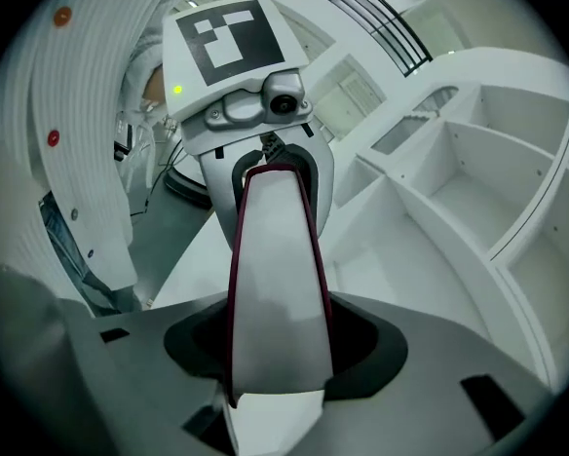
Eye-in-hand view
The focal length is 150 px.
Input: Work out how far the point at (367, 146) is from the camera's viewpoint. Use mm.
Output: 592 mm
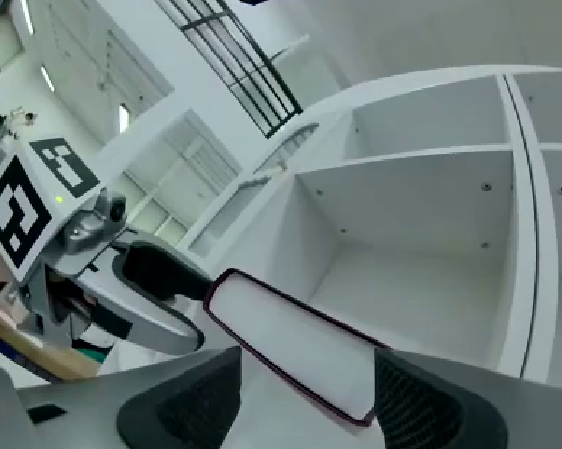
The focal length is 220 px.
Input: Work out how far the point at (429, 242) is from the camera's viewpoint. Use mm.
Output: 363 mm
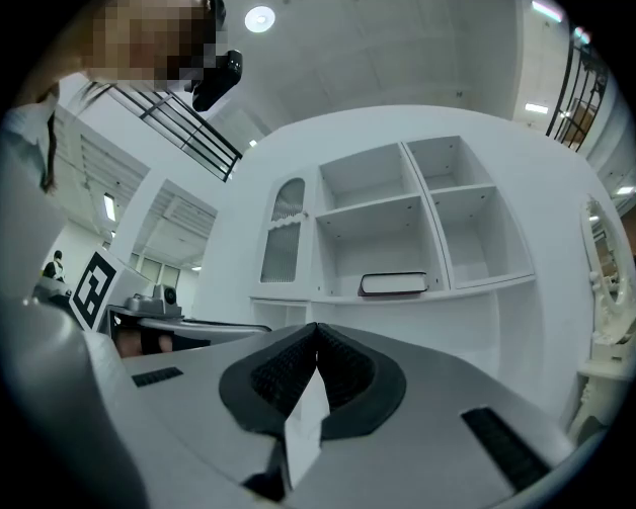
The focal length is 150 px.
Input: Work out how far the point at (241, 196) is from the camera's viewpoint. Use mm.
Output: 1549 mm
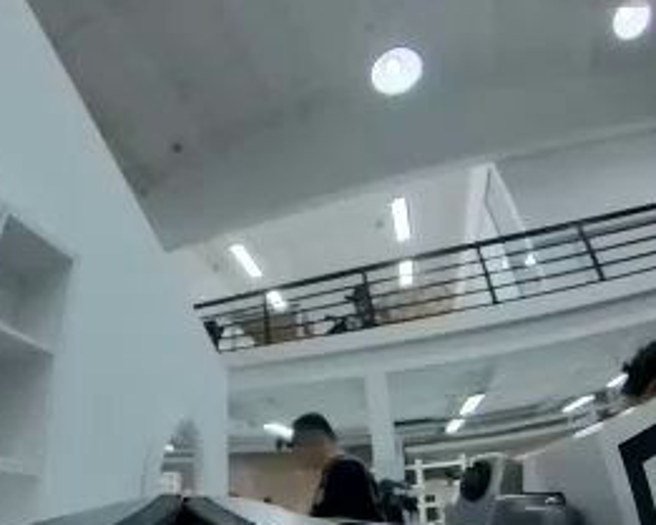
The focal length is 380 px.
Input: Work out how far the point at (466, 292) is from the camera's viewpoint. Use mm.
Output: 4091 mm
